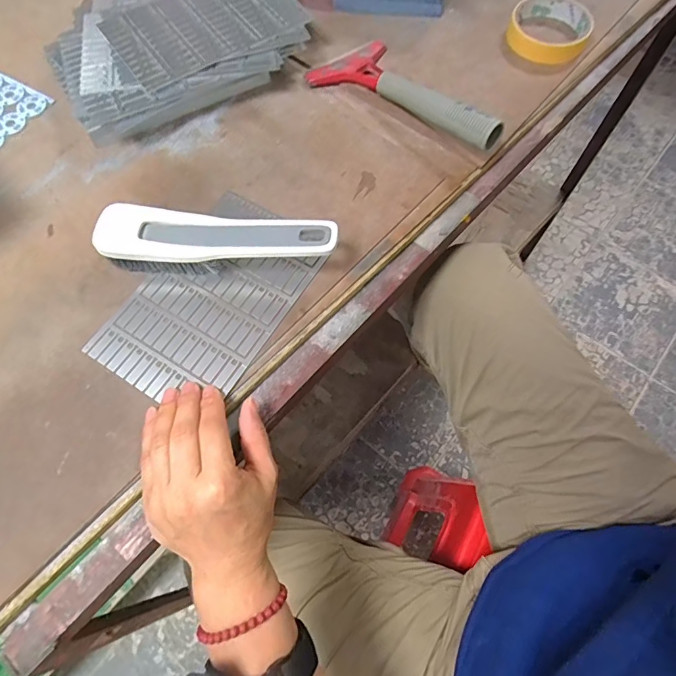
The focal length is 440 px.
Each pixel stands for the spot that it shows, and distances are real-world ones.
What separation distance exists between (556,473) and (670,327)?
1054mm

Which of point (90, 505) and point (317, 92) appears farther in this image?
point (317, 92)

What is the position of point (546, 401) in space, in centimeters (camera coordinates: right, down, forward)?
(19.6, 6.0, 41.4)

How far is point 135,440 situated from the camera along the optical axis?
32.2 centimetres

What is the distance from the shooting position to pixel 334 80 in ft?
1.535

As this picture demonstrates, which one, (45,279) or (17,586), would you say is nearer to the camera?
(17,586)

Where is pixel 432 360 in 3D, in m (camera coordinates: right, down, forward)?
(0.106, 0.025, 0.492)

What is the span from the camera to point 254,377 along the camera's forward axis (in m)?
0.347

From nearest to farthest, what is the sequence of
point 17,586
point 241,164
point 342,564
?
point 17,586, point 241,164, point 342,564

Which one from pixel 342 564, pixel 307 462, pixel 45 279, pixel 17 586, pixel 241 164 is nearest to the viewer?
pixel 17 586

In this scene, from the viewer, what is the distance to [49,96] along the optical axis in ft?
1.531

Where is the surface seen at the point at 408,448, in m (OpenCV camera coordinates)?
(0.172, 0.268, 1.067)

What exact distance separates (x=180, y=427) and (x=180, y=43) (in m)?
0.390

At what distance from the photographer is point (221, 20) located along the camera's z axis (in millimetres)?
459

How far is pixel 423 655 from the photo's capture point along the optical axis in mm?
407

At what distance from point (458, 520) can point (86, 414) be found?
478mm

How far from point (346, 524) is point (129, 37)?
3.122 ft

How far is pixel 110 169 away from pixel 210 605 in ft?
1.280

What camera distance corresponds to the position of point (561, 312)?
1.214 meters

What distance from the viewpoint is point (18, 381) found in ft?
1.123

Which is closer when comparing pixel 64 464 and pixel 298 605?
pixel 64 464

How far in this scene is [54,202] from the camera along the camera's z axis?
1.345ft

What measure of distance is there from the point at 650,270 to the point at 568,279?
0.803 feet
